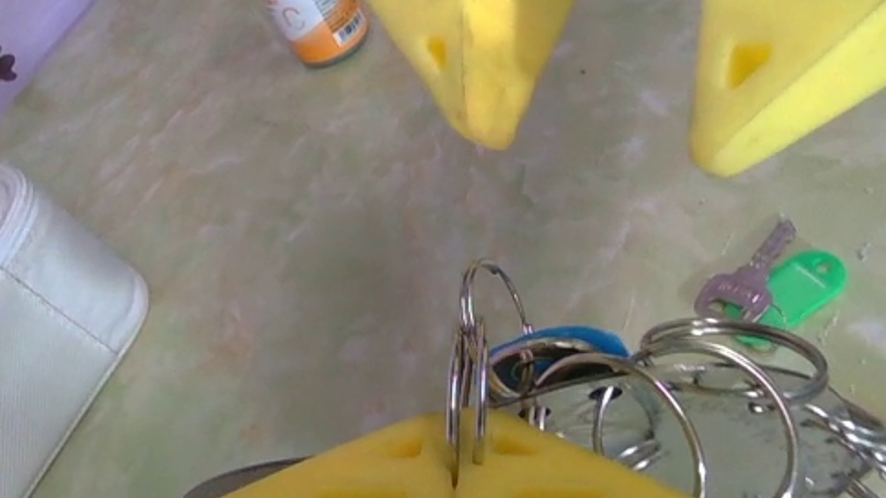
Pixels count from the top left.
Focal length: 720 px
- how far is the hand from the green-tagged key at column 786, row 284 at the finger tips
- 8.2 inches
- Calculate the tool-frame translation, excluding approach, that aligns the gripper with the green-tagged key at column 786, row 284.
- 4.8 inches to the right, 3.6 inches down
